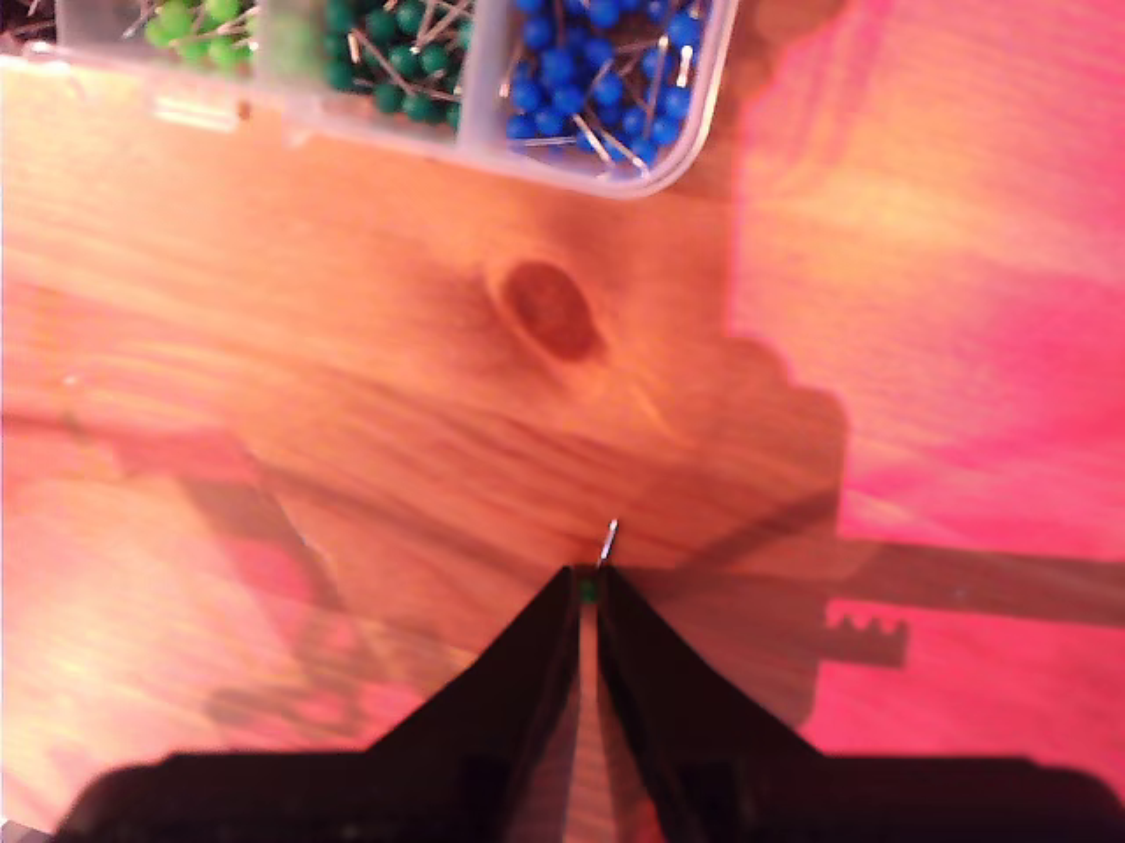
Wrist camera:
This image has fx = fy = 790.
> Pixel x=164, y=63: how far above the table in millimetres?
15
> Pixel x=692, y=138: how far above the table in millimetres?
15
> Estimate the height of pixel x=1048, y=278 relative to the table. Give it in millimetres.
0
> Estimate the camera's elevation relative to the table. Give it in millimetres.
112
